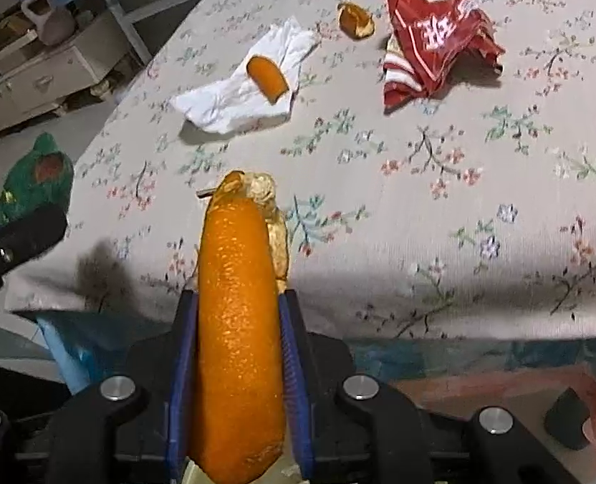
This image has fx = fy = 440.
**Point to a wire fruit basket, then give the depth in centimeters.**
I'd need a view that shows the wire fruit basket, and this one doesn't.

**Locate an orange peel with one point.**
(240, 346)

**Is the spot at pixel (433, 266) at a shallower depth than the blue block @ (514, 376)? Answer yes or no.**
I can't tell, because I don't see any blue block.

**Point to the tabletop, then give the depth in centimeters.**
(562, 174), 18.0 centimeters

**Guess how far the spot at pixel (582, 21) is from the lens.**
The spot at pixel (582, 21) sits 24.6 centimeters from the camera.

